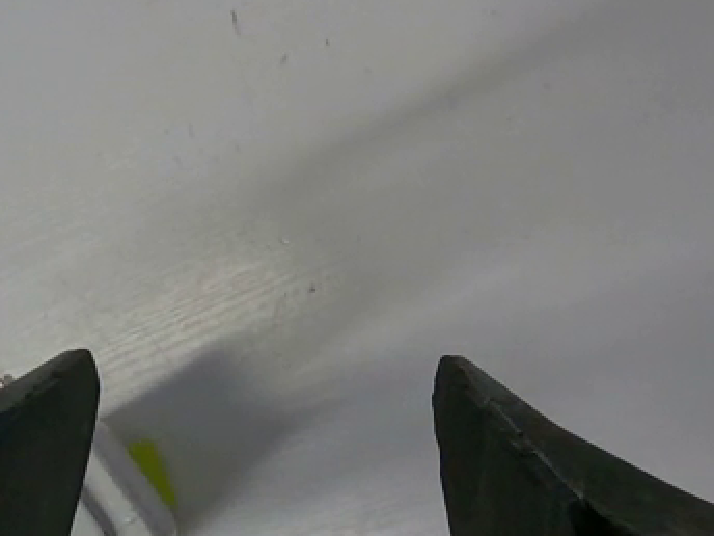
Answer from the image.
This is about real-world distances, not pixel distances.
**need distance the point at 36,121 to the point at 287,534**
approx. 22.1 centimeters

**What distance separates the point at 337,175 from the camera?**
approx. 34.7 centimeters

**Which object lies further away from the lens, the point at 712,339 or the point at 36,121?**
the point at 36,121

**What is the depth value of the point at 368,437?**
approx. 34.2 centimeters

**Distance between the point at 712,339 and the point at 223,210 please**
approx. 20.4 centimeters

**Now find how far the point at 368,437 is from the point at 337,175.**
approx. 11.1 centimeters

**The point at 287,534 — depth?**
approx. 34.8 centimeters

